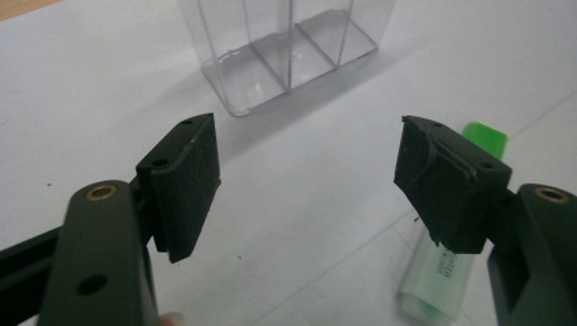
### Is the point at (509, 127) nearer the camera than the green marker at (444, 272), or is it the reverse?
the green marker at (444, 272)

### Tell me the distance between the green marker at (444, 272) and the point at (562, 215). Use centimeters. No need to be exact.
around 9 centimeters

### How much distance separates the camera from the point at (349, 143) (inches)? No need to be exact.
around 7 inches

